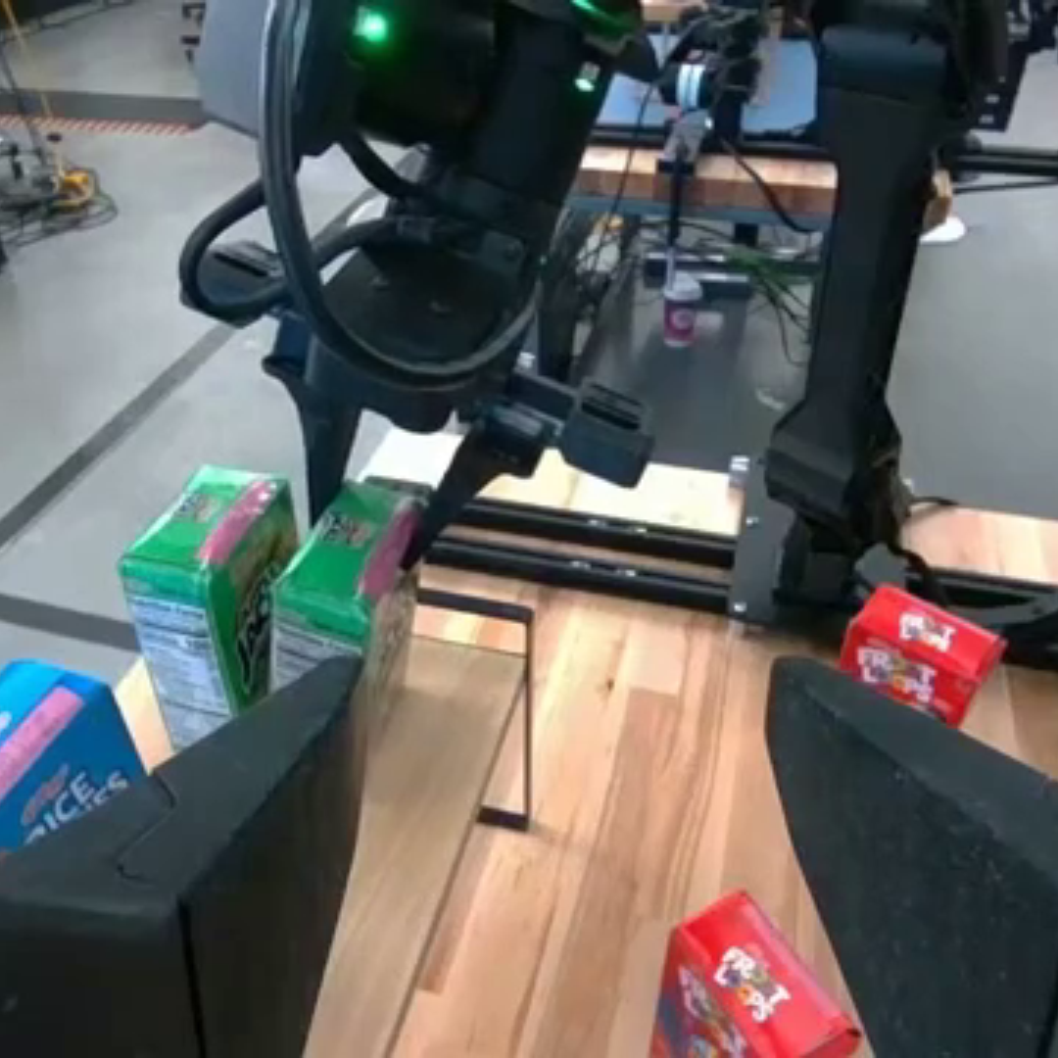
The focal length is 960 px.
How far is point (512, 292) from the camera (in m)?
0.316
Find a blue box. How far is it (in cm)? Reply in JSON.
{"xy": [33, 759], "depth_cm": 29.5}
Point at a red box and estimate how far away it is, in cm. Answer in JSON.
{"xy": [921, 656], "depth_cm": 53.0}
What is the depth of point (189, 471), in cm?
244.0
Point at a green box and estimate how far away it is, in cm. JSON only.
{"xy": [204, 562], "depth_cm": 36.8}
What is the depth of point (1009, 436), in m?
2.385
